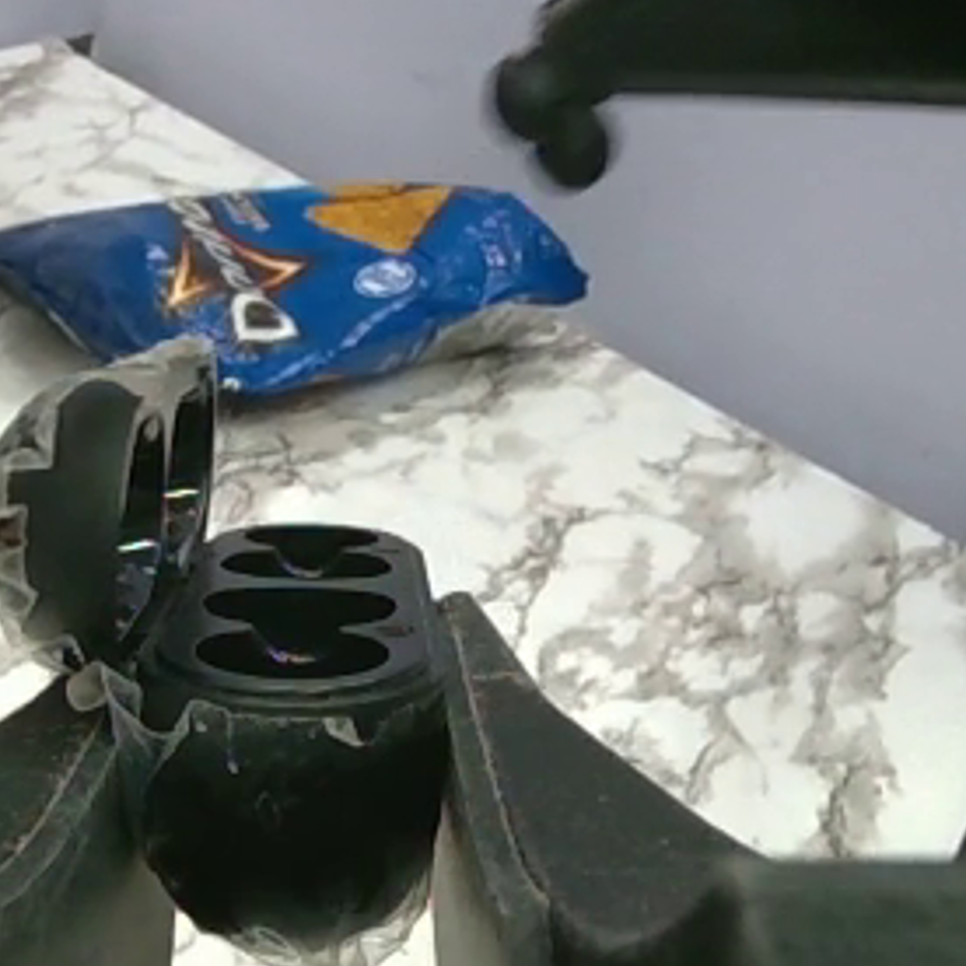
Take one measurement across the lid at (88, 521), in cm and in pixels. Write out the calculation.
Physical size ≈ 2.2 cm
Edge pixels: (79, 667), (99, 370)
Size in the image = sqrt((99 - 79)^2 + (667 - 370)^2) = 298 px
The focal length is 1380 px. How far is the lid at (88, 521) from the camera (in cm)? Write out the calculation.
Distance from the camera = focal length * physical size / size in the image = 1380 * 2.2 / 298 = 10.2 cm
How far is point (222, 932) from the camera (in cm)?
10.2
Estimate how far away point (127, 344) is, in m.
0.58
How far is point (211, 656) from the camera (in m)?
0.11
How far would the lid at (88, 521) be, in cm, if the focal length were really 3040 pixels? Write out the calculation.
Distance from the camera = focal length * physical size / size in the image = 3040 * 2.2 / 298 = 22.4 cm
